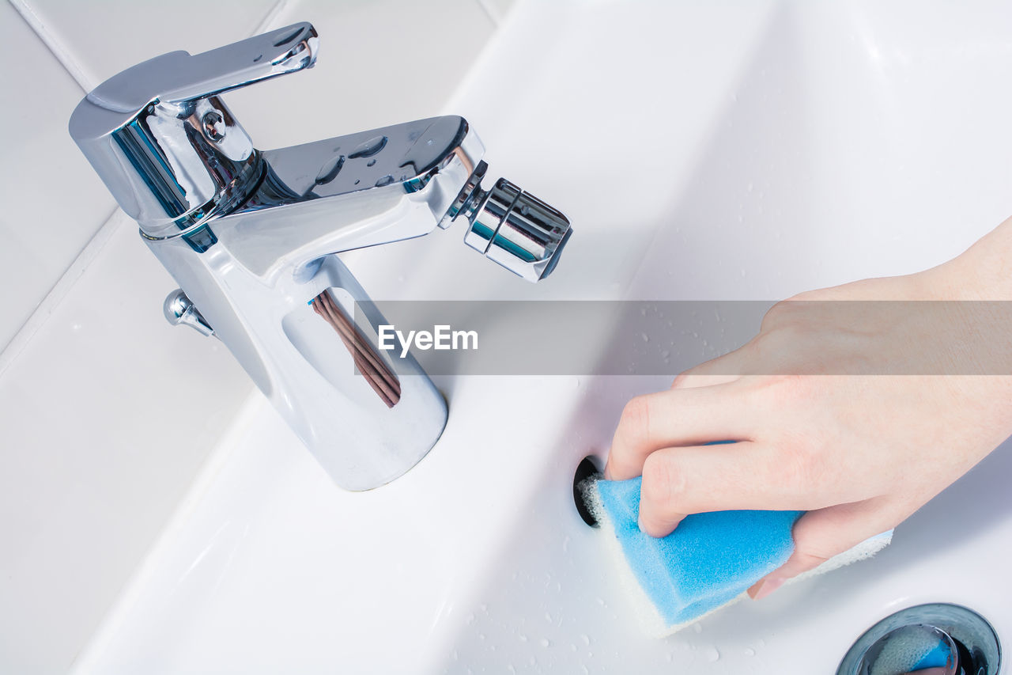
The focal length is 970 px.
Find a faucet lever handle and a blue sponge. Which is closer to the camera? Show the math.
Faucet lever handle: at (183, 128), depth ≈ 26.4 cm
Blue sponge: at (702, 551), depth ≈ 32.7 cm
Comparison: 26.4 < 32.7
Answer: faucet lever handle
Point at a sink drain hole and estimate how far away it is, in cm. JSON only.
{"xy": [926, 643], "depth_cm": 38.3}
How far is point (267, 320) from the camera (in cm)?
30.0
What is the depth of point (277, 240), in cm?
28.5
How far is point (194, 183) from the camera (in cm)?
27.3
